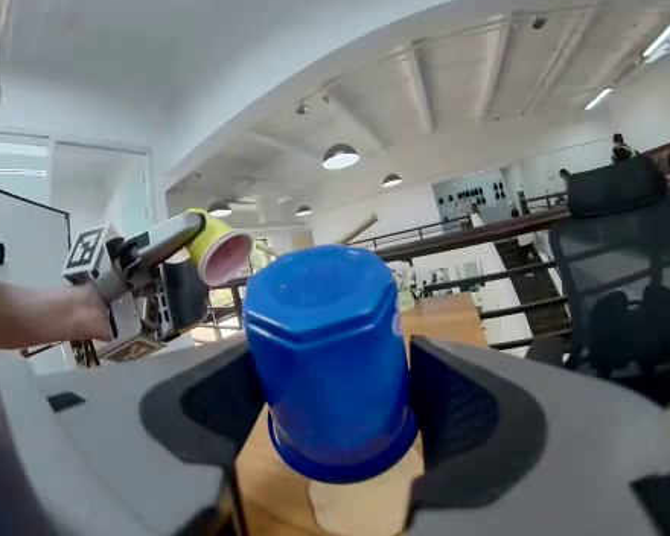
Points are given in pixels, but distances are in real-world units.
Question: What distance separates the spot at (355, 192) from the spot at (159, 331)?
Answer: 7.42 meters

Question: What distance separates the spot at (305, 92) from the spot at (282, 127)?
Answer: 3.42 meters

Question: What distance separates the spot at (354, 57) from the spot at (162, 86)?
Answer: 2.38 meters

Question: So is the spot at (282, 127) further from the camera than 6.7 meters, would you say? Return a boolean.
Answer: False

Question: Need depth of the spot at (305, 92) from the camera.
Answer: 1.31 meters

